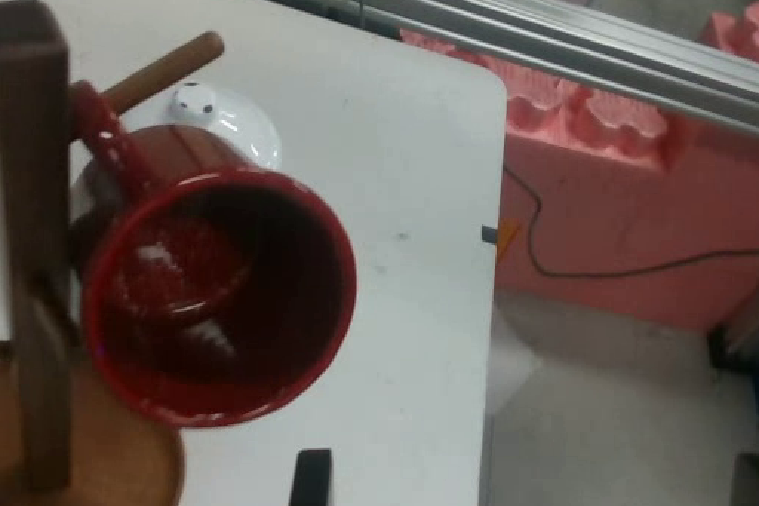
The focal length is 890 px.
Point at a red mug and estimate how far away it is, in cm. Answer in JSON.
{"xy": [214, 261], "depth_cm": 40.8}
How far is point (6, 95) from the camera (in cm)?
27.4
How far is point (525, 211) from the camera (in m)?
1.365
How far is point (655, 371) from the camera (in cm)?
147.9
